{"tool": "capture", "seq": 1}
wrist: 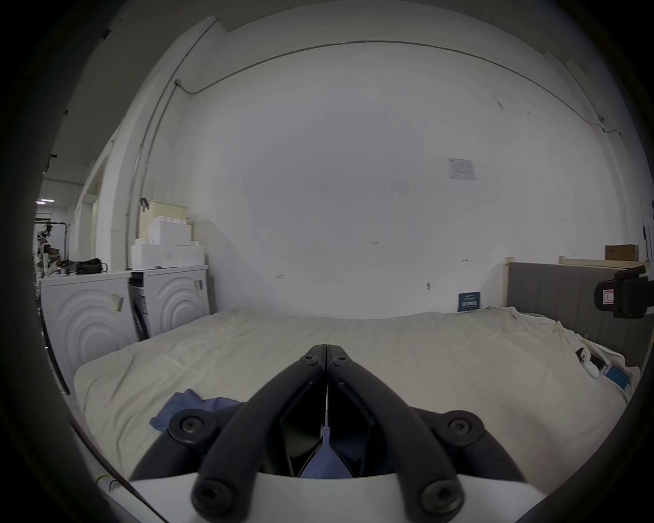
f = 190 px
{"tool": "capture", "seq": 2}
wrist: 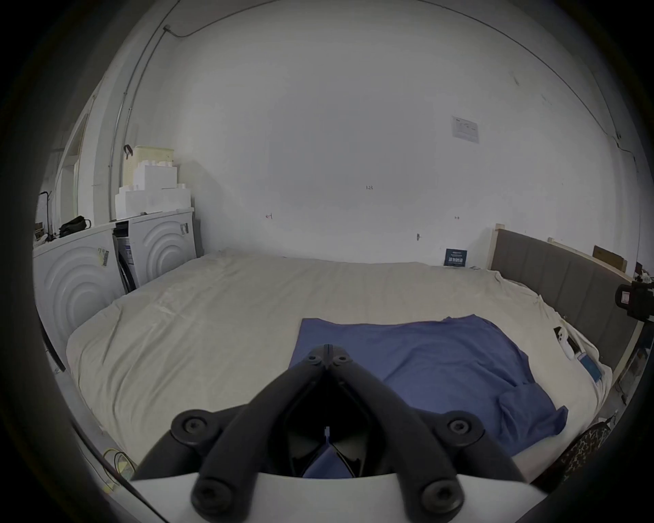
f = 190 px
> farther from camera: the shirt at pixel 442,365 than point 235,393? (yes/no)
Yes
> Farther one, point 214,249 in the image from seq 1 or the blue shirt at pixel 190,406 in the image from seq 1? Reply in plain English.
Between the blue shirt at pixel 190,406 in the image from seq 1 and point 214,249 in the image from seq 1, the one that lies farther from the camera is point 214,249 in the image from seq 1.
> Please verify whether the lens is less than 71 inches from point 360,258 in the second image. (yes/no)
Yes
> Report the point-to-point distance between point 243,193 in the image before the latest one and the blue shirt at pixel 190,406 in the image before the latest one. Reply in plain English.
The straight-line distance between point 243,193 in the image before the latest one and the blue shirt at pixel 190,406 in the image before the latest one is 54.8 inches.
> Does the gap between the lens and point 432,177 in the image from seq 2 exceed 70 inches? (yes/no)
No
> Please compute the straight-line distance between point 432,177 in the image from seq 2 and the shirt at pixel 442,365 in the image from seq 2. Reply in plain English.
The shirt at pixel 442,365 in the image from seq 2 lies at a distance from point 432,177 in the image from seq 2 of about 42.6 inches.
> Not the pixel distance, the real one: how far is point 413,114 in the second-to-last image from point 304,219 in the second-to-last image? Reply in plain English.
The distance from point 413,114 in the second-to-last image to point 304,219 in the second-to-last image is 45.4 inches.
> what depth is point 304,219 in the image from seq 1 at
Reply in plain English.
From the lens, point 304,219 in the image from seq 1 is about 49.2 inches away.
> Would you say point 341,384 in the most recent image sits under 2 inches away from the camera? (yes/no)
No
